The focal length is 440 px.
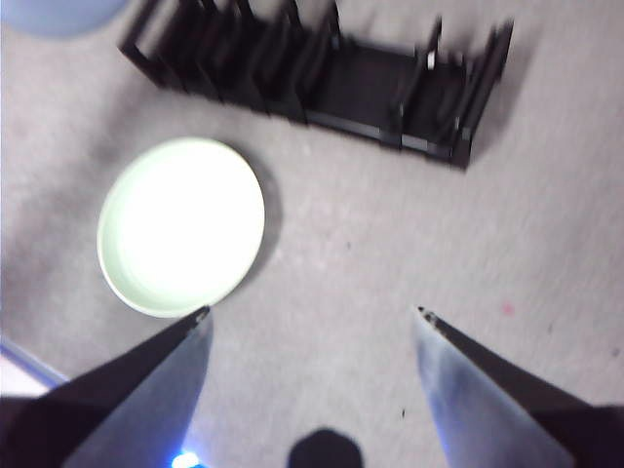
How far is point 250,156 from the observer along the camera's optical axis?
50.9 cm

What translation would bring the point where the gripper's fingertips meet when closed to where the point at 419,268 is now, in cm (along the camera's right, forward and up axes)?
(9.8, 29.5, -0.9)

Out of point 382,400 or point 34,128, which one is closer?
point 382,400

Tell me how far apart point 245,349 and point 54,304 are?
250mm

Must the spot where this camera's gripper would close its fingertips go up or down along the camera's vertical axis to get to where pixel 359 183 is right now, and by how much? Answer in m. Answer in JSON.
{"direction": "up", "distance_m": 0.078}

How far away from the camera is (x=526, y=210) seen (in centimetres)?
41.6

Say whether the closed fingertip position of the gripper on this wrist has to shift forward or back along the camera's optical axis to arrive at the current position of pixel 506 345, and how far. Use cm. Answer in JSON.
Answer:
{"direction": "forward", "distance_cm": 25.9}

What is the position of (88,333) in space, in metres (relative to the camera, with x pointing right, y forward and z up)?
(-0.263, 0.502, -0.115)

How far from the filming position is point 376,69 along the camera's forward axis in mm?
486

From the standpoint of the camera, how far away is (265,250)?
0.47 meters

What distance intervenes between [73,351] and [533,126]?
0.55 metres

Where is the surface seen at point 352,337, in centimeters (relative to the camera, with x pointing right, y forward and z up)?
(3.2, 42.8, -10.3)

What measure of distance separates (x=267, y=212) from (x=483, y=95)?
245 millimetres

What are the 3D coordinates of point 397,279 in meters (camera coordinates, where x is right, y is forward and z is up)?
(0.076, 0.431, -0.046)

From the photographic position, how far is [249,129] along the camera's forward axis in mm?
519

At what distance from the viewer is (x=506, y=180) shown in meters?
0.43

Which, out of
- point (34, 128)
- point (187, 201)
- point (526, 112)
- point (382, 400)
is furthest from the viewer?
point (34, 128)

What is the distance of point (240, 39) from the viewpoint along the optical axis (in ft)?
1.73

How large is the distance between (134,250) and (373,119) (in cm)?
30.8

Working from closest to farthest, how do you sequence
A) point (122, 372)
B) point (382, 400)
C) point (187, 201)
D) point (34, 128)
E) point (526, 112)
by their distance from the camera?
point (122, 372)
point (382, 400)
point (526, 112)
point (187, 201)
point (34, 128)

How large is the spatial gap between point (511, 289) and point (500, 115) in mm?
175

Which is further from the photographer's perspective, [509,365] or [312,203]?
[312,203]

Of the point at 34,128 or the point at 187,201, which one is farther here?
the point at 34,128

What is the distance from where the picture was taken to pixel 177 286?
48.9cm

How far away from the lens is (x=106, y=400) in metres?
0.08

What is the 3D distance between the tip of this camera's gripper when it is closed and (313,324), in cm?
31.4

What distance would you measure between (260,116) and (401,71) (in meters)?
0.17
